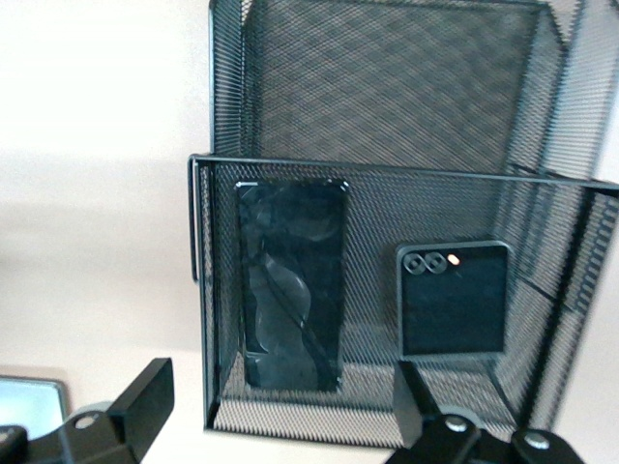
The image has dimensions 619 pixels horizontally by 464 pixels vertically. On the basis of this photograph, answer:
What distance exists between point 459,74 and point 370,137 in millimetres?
96

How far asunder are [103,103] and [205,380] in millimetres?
280

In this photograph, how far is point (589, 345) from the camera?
406mm

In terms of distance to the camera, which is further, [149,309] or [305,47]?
[149,309]

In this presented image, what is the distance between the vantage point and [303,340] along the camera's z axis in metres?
0.32

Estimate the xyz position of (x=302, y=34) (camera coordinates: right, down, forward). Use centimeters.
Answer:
(-0.9, -17.8, 33.3)

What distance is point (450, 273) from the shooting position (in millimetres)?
242

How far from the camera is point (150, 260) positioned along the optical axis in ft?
1.33

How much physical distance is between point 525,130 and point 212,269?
0.29 meters

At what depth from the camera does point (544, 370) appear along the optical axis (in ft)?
0.88

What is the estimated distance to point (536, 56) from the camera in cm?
32.2

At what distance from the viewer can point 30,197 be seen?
0.39 m

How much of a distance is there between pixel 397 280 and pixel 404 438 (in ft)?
0.42

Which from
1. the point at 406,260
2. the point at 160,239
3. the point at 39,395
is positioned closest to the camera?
the point at 406,260

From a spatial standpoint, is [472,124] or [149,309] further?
[149,309]

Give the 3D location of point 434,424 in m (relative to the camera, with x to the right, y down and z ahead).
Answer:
(0.035, 0.055, 0.106)

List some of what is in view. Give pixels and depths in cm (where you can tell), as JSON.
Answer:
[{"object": "long slim black slab", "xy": [292, 284], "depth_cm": 30.3}, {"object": "black mesh basket", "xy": [387, 167]}, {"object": "small black flip phone", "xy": [455, 301], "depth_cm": 24.6}]

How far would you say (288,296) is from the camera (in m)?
0.31
